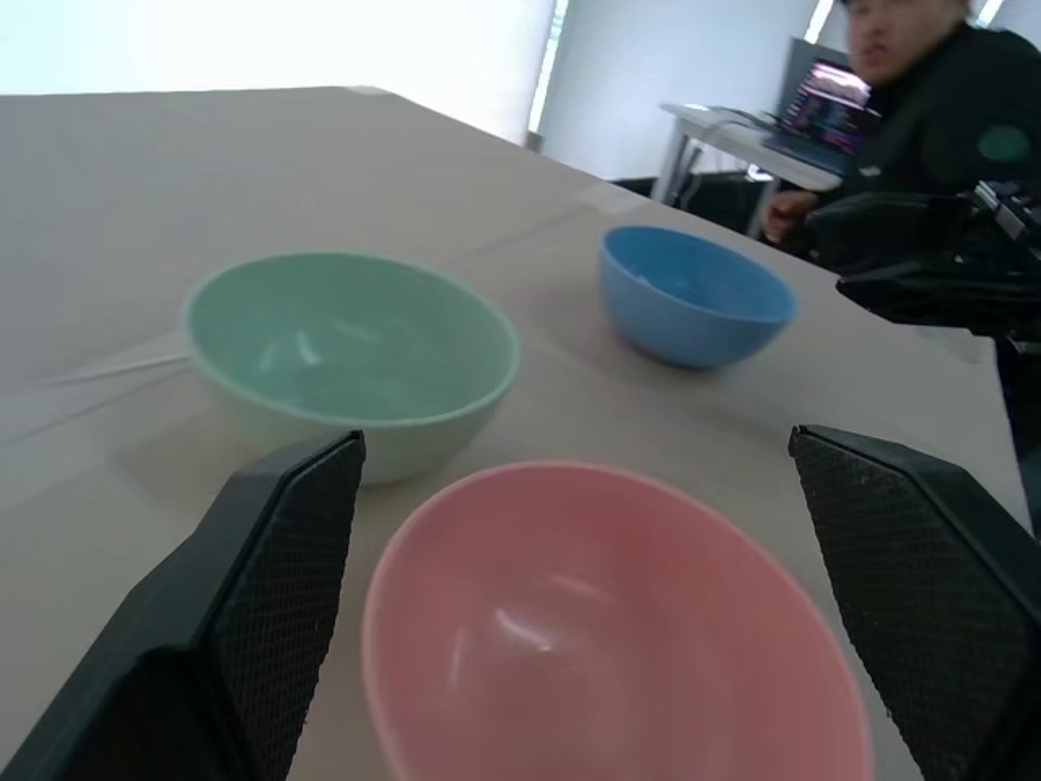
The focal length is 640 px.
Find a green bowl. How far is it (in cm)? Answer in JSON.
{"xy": [350, 350], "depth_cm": 31.8}
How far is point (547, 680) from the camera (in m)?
0.211
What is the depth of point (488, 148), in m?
0.787
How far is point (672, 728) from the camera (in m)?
0.203
